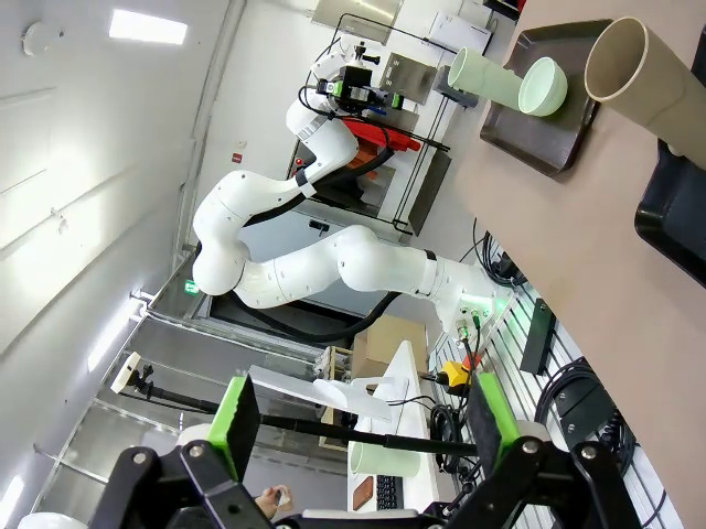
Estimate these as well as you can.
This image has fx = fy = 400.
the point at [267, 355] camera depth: 379.1 cm
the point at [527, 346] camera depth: 73.1 cm
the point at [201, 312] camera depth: 411.6 cm
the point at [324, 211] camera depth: 473.4 cm
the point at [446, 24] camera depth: 397.0 cm
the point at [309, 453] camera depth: 306.2 cm
